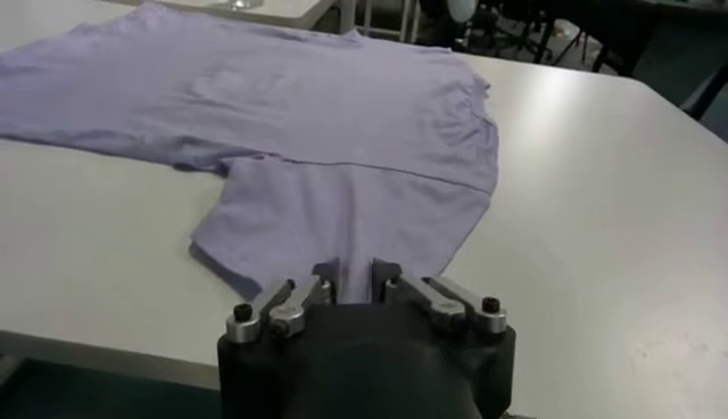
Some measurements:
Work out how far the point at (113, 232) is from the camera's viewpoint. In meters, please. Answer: around 0.283m
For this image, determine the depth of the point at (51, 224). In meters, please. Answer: around 0.281m
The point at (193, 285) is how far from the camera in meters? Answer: around 0.256m
